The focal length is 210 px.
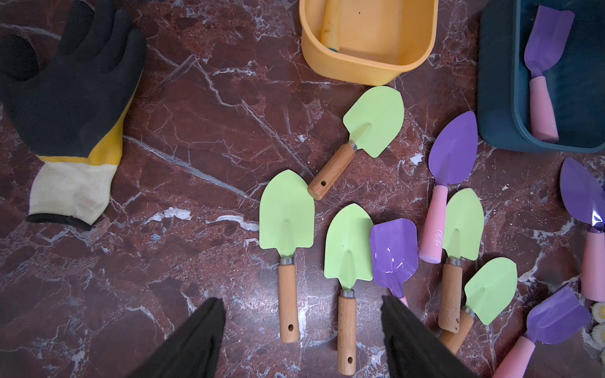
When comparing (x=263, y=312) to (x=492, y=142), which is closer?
(x=263, y=312)

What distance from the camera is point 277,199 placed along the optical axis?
275 mm

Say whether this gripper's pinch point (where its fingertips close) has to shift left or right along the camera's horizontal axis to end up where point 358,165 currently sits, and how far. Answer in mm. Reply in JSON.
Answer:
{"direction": "right", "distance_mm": 81}

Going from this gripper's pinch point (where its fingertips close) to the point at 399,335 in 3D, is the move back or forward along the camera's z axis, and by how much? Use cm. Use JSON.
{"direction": "back", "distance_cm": 1.8}

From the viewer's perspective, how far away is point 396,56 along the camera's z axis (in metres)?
0.30

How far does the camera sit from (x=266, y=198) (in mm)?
270

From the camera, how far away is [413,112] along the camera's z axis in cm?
31.7

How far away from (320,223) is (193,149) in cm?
18.9

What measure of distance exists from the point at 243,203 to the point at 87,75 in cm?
20.4

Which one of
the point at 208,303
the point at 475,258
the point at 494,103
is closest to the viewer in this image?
the point at 208,303

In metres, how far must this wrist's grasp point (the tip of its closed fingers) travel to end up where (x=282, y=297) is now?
0.18

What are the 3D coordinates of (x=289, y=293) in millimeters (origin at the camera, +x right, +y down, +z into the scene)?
(-14, 118, 255)

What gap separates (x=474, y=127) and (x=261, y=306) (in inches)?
15.18

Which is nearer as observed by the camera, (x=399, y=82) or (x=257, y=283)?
(x=257, y=283)

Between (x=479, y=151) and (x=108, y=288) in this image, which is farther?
(x=479, y=151)

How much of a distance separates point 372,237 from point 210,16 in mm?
344

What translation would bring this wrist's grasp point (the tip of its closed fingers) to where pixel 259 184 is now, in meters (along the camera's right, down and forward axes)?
(-0.055, -0.055, 0.185)

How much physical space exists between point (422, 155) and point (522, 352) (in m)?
0.31

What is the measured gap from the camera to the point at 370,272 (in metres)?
0.29

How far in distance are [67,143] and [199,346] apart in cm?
29.0

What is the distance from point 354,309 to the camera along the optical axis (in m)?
0.27

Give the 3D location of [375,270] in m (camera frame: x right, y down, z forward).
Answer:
(0.099, 0.103, 0.282)

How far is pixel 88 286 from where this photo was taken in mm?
248

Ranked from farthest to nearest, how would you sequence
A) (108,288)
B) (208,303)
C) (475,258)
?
(475,258), (108,288), (208,303)

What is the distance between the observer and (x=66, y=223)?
23.4cm

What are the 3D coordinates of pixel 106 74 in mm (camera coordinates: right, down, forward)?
(-206, -113, 223)

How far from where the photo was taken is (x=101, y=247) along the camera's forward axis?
25.1 cm
